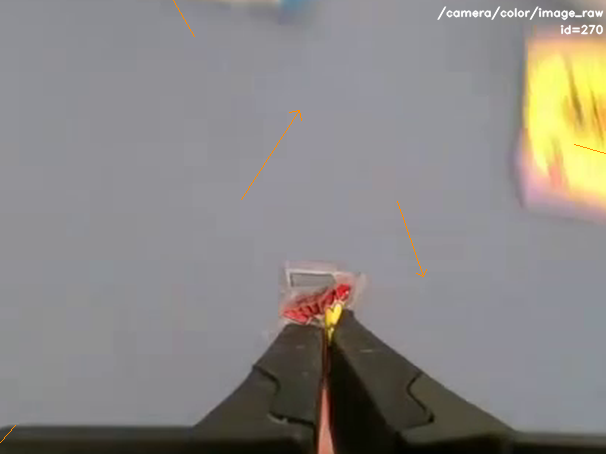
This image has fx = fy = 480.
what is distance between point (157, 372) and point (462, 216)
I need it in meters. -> 0.15 m
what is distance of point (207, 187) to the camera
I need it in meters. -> 0.22 m
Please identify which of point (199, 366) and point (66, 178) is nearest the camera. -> point (199, 366)
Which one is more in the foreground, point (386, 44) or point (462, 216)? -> point (462, 216)
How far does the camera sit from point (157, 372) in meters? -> 0.19 m
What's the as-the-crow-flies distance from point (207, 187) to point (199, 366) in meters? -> 0.08 m
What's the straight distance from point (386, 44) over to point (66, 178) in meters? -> 0.18 m
